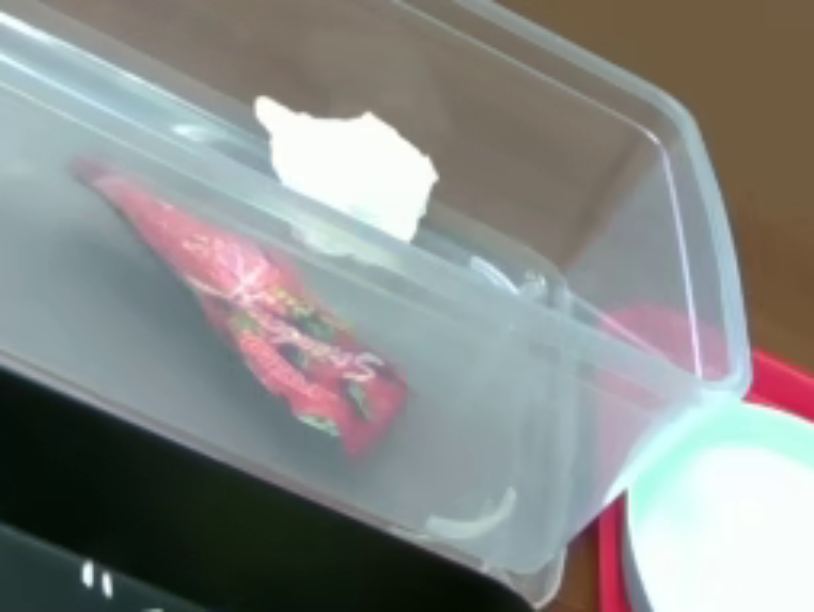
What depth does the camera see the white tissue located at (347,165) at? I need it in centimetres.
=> About 37.7 centimetres.
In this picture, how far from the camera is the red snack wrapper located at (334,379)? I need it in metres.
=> About 0.282 metres.
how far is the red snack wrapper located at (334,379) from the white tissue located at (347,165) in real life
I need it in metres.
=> About 0.111 metres.
